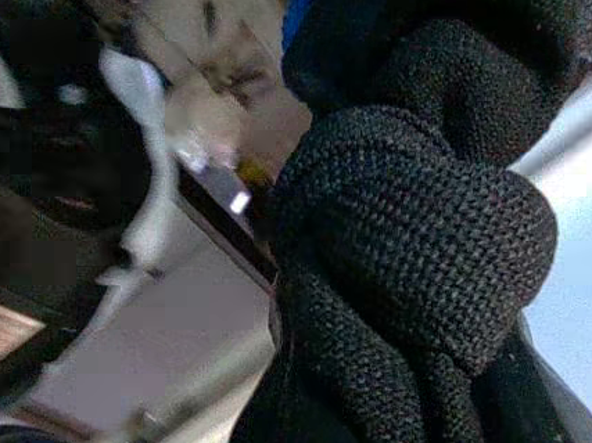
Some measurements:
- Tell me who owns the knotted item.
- I can't tell who owns it from the photo.
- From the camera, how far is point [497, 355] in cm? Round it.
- 6 cm
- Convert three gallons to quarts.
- 12 quarts
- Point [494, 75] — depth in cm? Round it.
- 8 cm
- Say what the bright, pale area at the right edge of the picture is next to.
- It is next to the bunched black woven fabric.
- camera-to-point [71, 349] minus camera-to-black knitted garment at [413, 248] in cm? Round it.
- 32 cm
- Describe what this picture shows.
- A bunched or knotted piece of coarse black woven fabric fills much of the view, with a blurry, tilted, cluttered indoor scene behind it.
